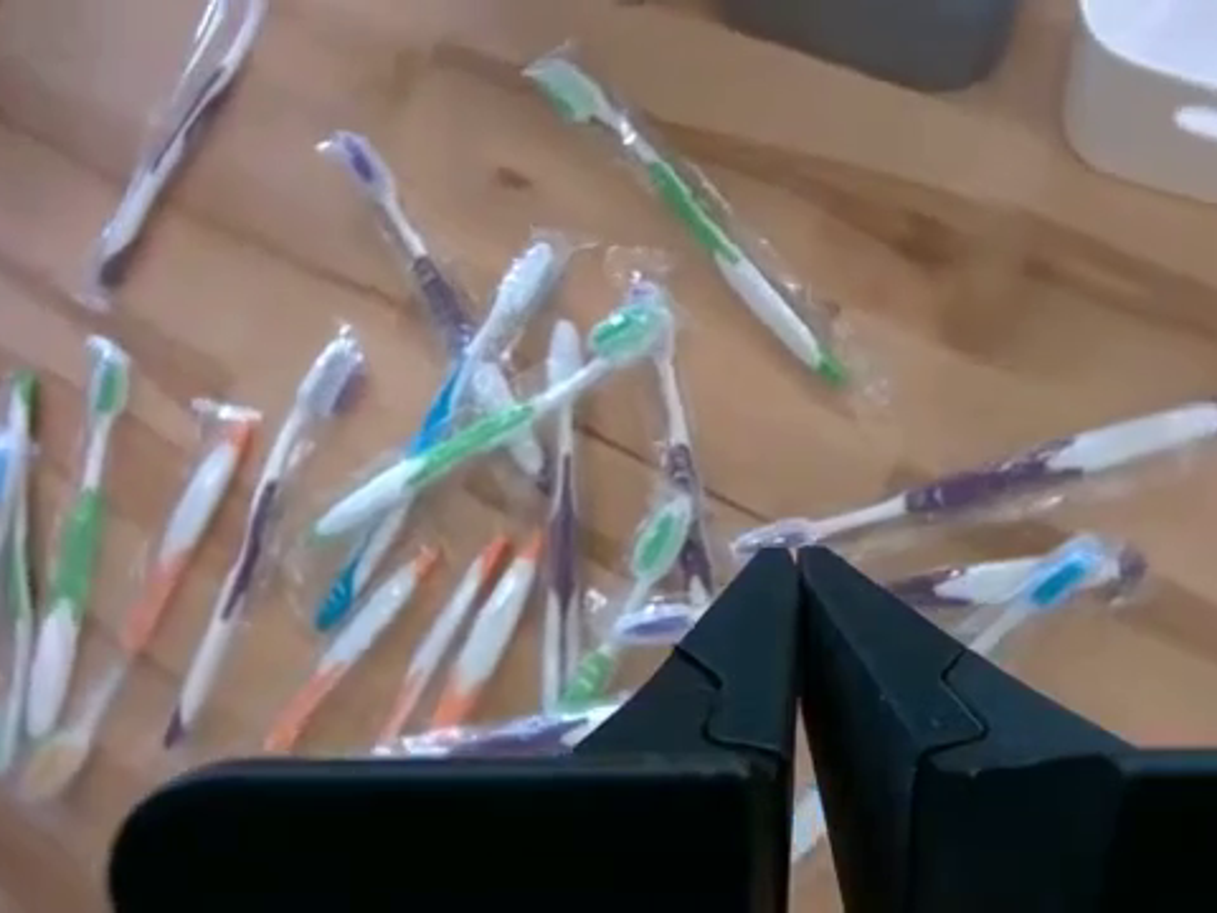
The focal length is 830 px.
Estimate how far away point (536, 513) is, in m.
0.327
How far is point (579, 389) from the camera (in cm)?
32.3
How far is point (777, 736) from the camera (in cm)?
6.1
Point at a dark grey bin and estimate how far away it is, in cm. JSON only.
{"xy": [924, 41], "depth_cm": 31.7}
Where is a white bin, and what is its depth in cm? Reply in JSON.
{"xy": [1200, 123], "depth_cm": 23.8}
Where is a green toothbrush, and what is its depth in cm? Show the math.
Location: (107, 391)
Opposite edges: (46, 734), (111, 343)
Span in the image = sqrt((111 - 46)**2 + (734 - 343)**2) = 396 px
Real span ~ 18.2 cm
Distance from the camera = focal length * real span / span in the image = 830 * 18.2 / 396 = 38.1 cm
